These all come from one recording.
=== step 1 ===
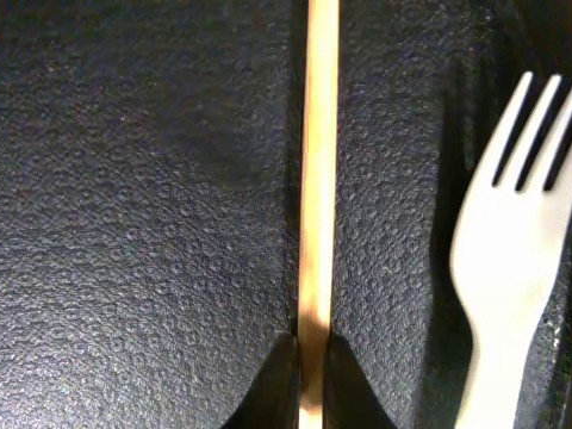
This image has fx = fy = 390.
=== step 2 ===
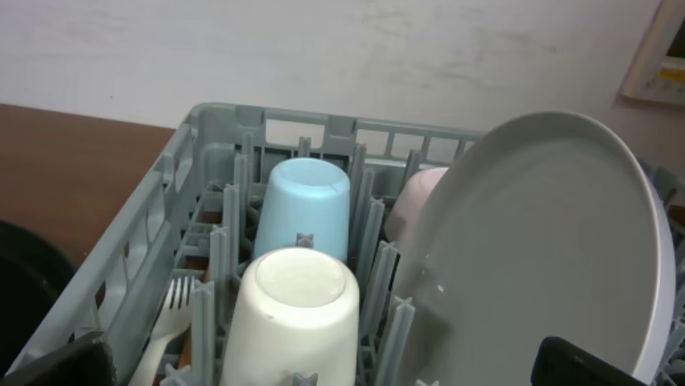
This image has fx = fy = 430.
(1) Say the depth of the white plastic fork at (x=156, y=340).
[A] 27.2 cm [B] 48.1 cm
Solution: A
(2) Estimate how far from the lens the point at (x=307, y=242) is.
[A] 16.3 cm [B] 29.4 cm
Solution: B
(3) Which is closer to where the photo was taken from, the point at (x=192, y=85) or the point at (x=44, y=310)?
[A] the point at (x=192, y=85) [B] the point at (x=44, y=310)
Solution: B
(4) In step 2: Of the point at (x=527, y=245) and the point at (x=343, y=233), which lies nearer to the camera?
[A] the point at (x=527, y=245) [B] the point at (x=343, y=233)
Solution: A
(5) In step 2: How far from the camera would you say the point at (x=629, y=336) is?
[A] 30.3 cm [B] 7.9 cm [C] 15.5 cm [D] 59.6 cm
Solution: C
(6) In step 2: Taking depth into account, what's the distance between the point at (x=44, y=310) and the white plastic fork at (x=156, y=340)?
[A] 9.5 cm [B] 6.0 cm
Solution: A
